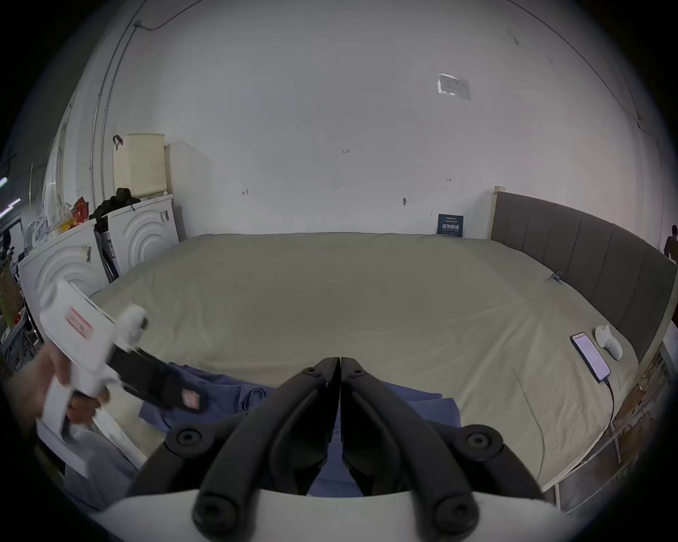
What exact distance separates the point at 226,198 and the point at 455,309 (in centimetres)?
137.0

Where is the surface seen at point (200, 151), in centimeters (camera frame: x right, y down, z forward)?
(-94.8, -82.4, 100.1)

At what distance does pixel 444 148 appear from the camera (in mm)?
910

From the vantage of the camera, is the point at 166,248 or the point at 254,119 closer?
the point at 254,119

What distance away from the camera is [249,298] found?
47.6cm

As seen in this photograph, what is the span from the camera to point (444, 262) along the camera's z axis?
66.6 cm

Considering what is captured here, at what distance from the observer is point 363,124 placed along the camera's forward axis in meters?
0.908

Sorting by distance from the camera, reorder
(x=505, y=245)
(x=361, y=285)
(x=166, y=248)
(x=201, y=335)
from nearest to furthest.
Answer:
(x=201, y=335) → (x=361, y=285) → (x=505, y=245) → (x=166, y=248)

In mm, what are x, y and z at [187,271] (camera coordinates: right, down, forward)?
(-583, 1, 631)

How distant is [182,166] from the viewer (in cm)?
104.1

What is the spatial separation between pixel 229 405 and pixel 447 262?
0.748m

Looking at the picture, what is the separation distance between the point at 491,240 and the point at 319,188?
3.558 feet

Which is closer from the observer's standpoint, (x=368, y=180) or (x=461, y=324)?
(x=461, y=324)

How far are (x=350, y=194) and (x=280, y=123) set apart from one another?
1.982 ft

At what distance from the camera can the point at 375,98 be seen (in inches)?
32.69

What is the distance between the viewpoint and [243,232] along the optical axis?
1.225 m

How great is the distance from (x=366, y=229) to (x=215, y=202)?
3.379 feet

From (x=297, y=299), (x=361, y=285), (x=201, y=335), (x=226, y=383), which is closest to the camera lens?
(x=226, y=383)

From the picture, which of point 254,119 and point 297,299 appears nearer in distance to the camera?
point 297,299

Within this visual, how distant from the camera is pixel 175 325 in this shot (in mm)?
360

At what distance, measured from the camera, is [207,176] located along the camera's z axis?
1075mm

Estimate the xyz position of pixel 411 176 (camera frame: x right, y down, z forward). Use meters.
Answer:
(0.409, -0.537, 1.005)

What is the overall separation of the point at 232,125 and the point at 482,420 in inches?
63.65
